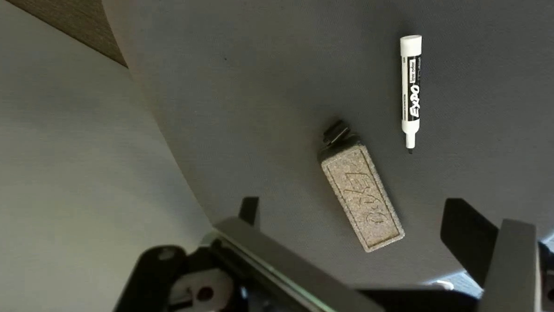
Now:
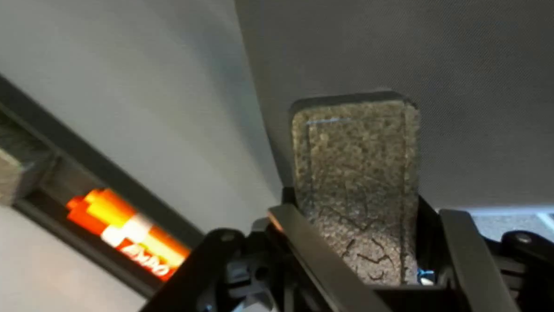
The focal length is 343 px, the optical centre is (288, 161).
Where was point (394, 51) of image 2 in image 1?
[316, 204]
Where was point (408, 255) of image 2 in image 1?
moved
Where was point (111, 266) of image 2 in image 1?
out of view
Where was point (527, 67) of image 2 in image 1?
[403, 194]
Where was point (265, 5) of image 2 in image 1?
[216, 198]
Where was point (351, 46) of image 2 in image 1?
[285, 208]
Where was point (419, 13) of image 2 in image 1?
[323, 180]
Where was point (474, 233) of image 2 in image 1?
on the gripper
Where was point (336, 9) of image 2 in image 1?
[267, 189]
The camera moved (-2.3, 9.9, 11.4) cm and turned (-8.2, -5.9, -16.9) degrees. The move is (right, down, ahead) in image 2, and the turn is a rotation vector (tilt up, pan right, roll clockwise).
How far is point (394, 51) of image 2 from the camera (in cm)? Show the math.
Match in image 1: (316, 204)
Lens distortion: small
Without the rotation = (316, 204) rotated by (8.2, 5.9, 16.9) degrees = (344, 167)
Shift in y = 167 - 51 = 116 px
Pixels from centre = 167 - 161 = 6 px
Depth = (focal length · move down - pixels from centre · move ahead) / shift = (343 · 9.9 - 6 · 11.4) / 116 = (3395.7 - 68.4) / 116 = 3327.3 / 116 = 28.7 cm
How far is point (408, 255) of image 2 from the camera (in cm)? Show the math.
Match in image 1: it moved, so can't triangulate
Depth ≈ 14.0 cm
